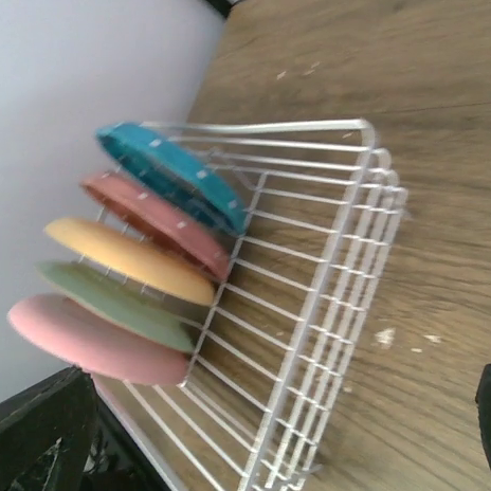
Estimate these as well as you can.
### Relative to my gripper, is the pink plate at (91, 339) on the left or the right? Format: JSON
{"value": "left"}

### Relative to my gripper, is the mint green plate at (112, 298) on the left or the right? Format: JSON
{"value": "left"}

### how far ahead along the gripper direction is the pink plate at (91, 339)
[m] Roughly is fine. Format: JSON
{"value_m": 0.24}

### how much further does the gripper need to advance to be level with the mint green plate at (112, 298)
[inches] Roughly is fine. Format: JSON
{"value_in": 10}

